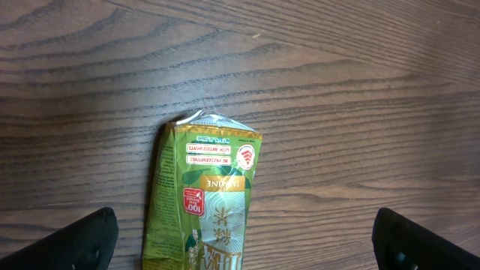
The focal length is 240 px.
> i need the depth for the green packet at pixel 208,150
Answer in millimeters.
About 131mm.
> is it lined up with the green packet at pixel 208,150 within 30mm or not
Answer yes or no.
Yes.
